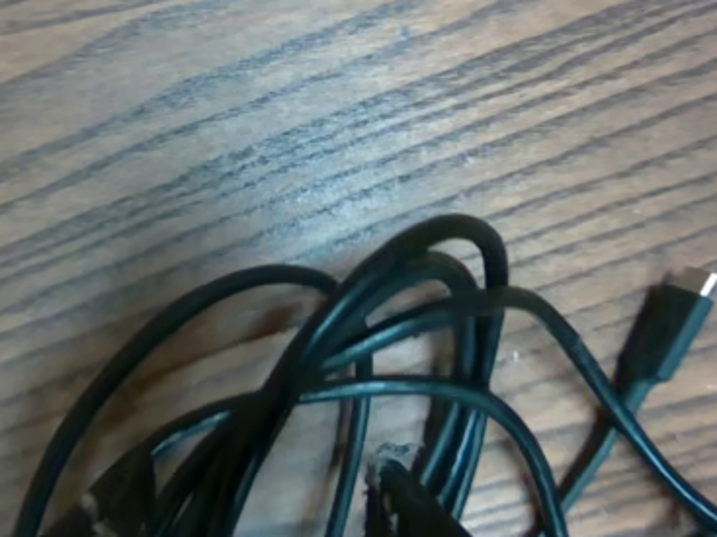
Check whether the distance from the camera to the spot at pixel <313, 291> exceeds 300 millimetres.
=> No
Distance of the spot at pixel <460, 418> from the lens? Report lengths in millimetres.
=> 159
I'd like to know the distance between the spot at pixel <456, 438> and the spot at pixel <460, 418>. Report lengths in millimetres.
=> 5
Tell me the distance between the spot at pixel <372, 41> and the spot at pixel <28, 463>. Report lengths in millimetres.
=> 135
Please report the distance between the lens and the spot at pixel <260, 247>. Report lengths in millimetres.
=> 157
